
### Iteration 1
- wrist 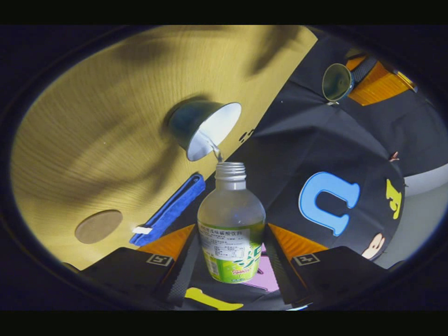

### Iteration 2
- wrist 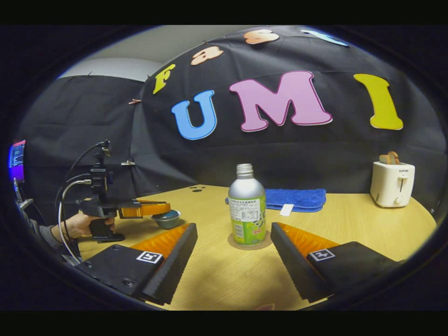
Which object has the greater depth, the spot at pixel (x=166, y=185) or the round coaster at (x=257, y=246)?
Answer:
spot at pixel (x=166, y=185)
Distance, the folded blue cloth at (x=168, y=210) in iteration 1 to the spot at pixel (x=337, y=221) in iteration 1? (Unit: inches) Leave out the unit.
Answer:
24.9
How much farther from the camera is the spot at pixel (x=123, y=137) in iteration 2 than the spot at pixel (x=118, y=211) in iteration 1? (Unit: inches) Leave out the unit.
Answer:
20.6
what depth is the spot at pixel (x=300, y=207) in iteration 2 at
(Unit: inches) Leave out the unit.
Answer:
14.2
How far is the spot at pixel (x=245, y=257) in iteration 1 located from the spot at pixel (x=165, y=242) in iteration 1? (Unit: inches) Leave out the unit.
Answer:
2.9
